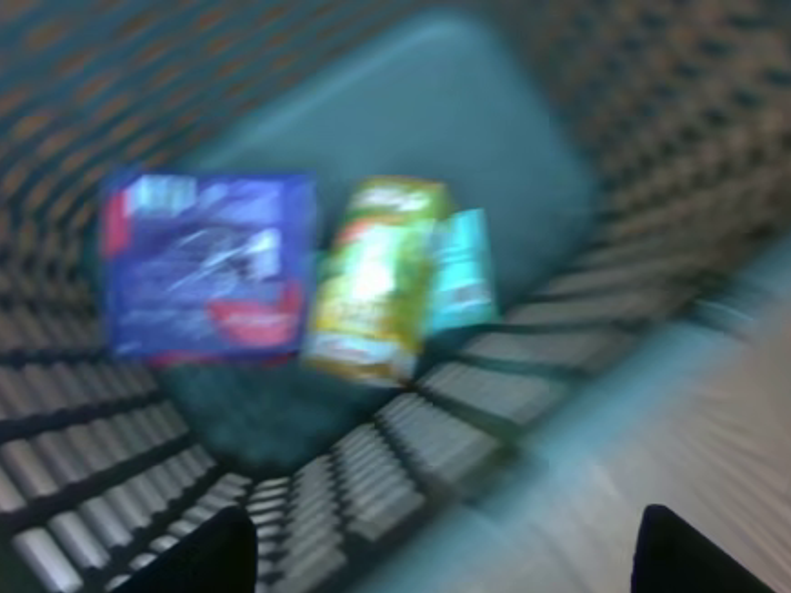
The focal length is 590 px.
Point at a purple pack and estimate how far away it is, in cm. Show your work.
Location: (204, 233)
Edge pixels: (107, 266), (310, 270)
Span in the image = √((310 − 107)² + (270 − 266)²) = 203 px
Real span ≈ 12.2 cm
Depth = focal length × real span / span in the image = 590 × 12.2 / 203 = 35.5 cm
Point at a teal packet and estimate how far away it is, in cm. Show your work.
Location: (462, 308)
Edge pixels: (448, 222), (462, 326)
Span in the image = √((462 − 448)² + (326 − 222)²) = 105 px
Real span ≈ 7.8 cm
Depth = focal length × real span / span in the image = 590 × 7.8 / 105 = 43.8 cm
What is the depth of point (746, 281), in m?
0.22
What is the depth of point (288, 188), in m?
0.38
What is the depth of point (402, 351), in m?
0.38
